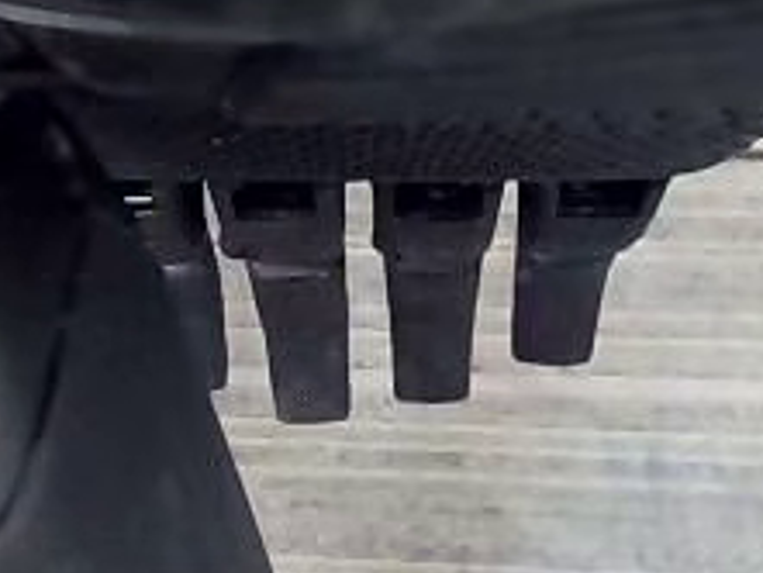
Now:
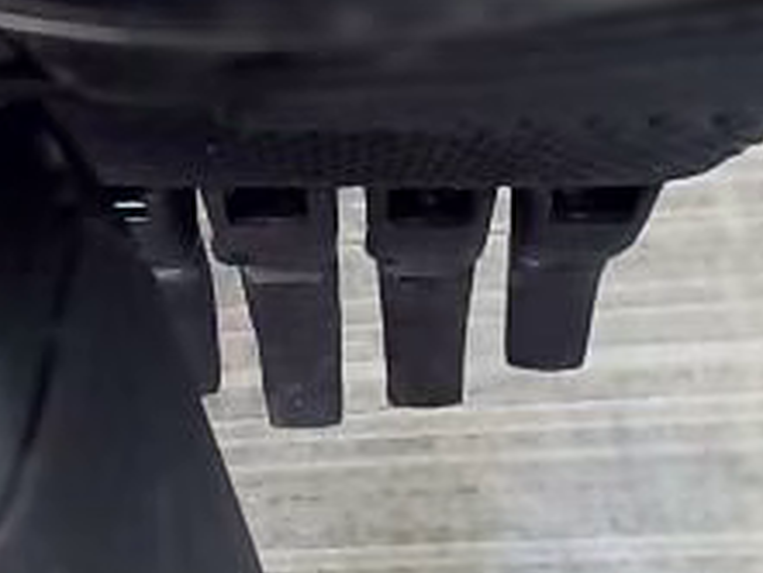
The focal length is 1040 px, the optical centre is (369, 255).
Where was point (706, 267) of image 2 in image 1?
[758, 303]
